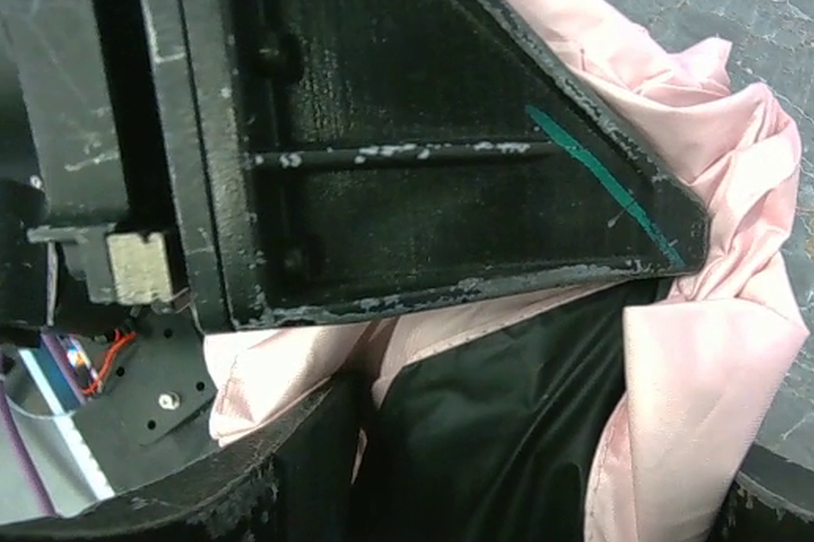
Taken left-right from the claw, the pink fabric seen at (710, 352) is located 0.03 metres to the right.
